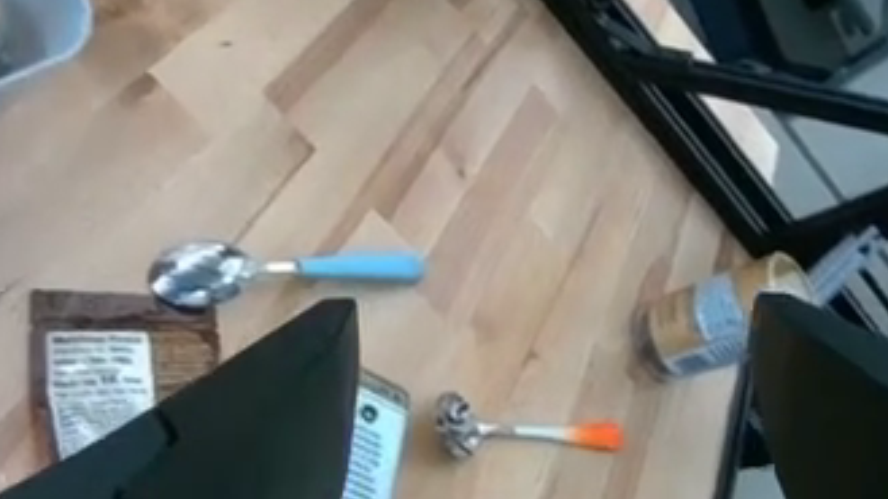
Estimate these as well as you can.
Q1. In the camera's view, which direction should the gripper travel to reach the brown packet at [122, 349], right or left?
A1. Left

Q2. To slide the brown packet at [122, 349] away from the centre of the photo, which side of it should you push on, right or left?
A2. Right

